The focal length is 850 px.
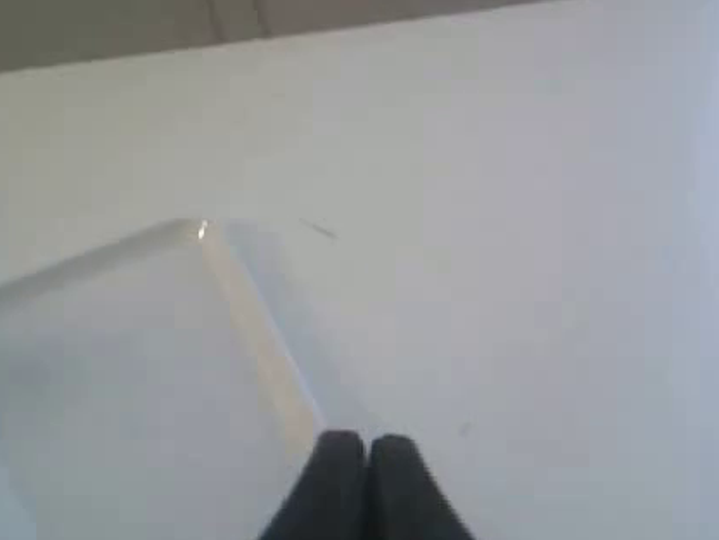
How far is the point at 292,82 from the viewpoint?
0.710 m

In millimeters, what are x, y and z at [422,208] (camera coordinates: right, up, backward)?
(42, 41, -560)

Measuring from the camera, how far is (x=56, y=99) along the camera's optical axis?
2.499ft

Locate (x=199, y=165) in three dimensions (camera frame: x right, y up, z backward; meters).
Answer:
(-0.121, 0.079, -0.644)

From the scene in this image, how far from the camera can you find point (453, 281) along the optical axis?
0.505 meters

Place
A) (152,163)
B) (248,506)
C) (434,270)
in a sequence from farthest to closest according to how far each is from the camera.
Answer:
(152,163) → (434,270) → (248,506)

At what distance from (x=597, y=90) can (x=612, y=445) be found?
310 mm

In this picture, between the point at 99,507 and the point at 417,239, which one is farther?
the point at 417,239

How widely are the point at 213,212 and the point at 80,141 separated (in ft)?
0.577

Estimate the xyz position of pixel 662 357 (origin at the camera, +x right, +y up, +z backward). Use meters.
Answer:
(0.155, -0.045, -0.436)

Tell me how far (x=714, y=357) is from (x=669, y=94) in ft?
0.804

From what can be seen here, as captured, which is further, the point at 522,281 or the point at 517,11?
the point at 517,11

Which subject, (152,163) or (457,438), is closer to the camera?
(457,438)

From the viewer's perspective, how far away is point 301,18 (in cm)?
85.2

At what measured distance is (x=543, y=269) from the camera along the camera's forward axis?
49.8cm

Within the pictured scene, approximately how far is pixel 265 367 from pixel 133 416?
0.247 ft

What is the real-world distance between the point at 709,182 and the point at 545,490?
244mm

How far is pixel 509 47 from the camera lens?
2.259 ft

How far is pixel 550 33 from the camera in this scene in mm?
690

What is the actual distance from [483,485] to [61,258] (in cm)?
33.9

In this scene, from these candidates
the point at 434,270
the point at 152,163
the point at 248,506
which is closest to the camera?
the point at 248,506

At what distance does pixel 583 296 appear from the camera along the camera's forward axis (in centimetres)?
47.7

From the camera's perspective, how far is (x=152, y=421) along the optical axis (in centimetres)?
46.4
